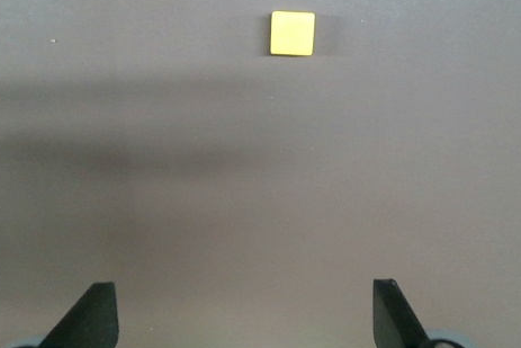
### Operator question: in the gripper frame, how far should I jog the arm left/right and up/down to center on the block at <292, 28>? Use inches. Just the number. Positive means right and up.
+1.4, +5.4

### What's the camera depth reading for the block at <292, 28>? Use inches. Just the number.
20.8

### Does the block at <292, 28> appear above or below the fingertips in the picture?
above

